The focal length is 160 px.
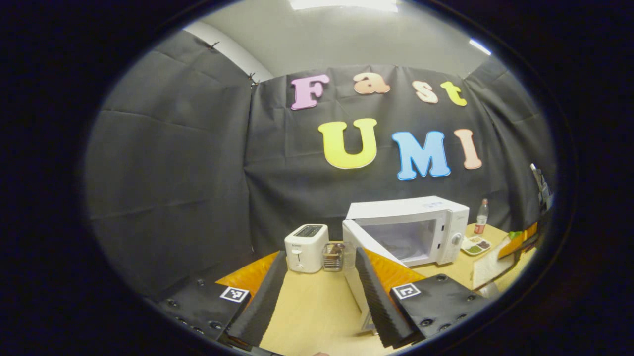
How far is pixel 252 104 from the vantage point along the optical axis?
1.05 meters

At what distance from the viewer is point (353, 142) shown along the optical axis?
92.5cm

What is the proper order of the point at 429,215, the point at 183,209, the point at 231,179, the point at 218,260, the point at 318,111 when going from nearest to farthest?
the point at 429,215 → the point at 183,209 → the point at 218,260 → the point at 231,179 → the point at 318,111

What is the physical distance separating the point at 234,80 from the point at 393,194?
1.47 metres

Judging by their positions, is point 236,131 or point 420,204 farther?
point 236,131

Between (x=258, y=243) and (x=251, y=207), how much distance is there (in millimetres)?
308

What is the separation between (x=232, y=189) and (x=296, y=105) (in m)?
0.80

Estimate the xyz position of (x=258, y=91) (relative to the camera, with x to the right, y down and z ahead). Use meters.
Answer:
(-0.496, -0.866, 1.067)

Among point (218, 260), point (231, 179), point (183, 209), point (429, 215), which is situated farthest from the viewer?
point (231, 179)

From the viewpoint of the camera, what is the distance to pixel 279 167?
0.98 metres

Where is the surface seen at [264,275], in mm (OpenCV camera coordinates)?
(-40, 82, 96)

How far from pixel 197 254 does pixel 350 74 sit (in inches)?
66.09

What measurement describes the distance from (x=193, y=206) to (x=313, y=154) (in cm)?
76.1

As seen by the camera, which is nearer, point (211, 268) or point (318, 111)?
point (211, 268)

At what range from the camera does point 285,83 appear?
1039 millimetres

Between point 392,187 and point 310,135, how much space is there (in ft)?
2.05

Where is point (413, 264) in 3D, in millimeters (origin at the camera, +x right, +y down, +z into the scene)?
(369, 363, 444)

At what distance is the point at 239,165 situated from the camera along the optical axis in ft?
3.10

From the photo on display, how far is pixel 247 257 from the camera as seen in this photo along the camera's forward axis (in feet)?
2.82

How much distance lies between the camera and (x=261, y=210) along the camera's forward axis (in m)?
1.00

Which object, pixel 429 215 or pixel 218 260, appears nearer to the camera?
pixel 429 215

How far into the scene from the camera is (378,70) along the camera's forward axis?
907 mm

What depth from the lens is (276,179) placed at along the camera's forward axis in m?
0.98
